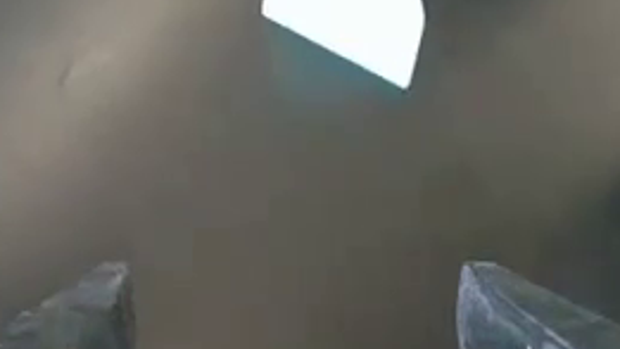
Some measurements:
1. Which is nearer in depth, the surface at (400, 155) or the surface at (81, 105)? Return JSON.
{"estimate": "surface at (81, 105)"}
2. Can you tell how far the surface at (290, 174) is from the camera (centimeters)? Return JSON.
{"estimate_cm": 24.8}
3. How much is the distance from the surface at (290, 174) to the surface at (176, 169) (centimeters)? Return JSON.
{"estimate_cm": 3.9}
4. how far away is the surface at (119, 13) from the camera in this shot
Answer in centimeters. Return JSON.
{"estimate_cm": 22.6}
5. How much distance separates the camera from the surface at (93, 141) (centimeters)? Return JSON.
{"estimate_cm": 21.6}
